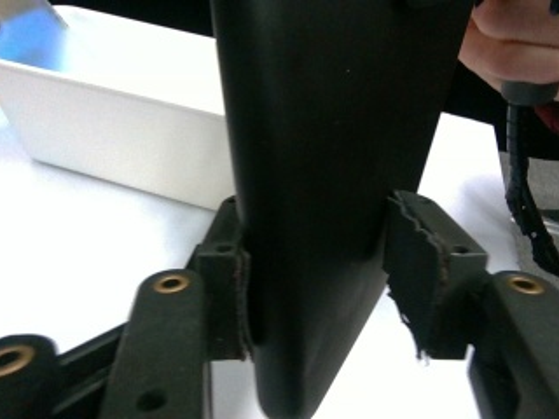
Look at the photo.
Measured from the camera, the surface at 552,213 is 124.9 cm away.
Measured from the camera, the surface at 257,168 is 6.6 cm away.
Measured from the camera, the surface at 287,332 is 8.1 cm away.
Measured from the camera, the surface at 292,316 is 8.0 cm away.
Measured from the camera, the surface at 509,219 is 33.0 cm away.
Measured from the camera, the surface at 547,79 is 16.3 cm away.
